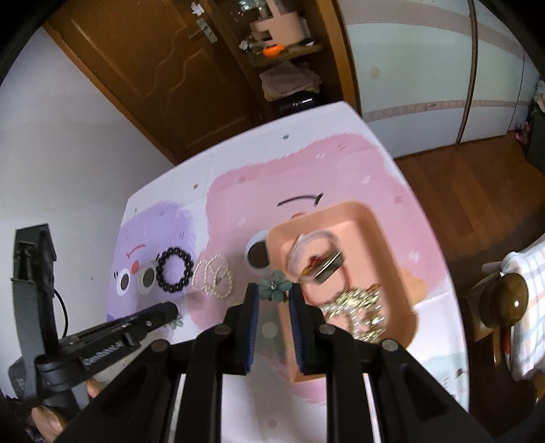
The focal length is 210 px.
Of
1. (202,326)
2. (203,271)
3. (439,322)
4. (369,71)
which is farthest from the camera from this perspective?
(369,71)

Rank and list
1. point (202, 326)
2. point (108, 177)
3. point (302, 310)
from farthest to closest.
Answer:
point (108, 177) > point (202, 326) > point (302, 310)

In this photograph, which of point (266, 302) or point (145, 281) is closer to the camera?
point (266, 302)

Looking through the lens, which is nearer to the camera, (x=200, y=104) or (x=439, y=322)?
(x=439, y=322)

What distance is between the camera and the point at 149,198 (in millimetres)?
480

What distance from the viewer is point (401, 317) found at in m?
0.183

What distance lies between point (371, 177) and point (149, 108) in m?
1.517

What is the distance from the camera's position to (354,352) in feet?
0.206

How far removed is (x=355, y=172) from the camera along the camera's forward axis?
0.963 ft

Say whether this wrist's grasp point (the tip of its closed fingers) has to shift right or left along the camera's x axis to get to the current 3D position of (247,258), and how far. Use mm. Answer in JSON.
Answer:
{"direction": "left", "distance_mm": 38}

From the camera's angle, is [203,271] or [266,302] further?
[203,271]

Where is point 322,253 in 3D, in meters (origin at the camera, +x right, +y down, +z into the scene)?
(0.062, 0.023, 0.258)

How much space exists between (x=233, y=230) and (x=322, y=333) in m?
0.269

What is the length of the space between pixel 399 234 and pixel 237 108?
141.5 centimetres

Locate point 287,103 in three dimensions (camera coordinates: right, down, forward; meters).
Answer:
(0.072, -0.659, 0.896)

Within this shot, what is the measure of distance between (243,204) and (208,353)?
0.974 feet

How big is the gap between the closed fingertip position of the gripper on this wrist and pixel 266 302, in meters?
0.139

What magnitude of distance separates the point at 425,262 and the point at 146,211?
0.576 metres

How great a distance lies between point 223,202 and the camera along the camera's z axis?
362mm

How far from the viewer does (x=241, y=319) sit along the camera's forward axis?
0.088m

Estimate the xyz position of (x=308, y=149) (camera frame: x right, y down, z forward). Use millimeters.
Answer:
(63, -152, 348)

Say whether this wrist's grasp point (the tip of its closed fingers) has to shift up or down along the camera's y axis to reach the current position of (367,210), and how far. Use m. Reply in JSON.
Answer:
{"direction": "up", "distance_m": 0.065}

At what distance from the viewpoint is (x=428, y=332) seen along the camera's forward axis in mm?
167

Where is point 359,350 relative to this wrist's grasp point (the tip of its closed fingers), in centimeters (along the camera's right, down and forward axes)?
(3.3, 0.9, -6.2)

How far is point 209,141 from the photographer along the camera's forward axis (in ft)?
4.792

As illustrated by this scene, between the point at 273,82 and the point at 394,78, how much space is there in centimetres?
61.2

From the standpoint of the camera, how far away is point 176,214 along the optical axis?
402mm
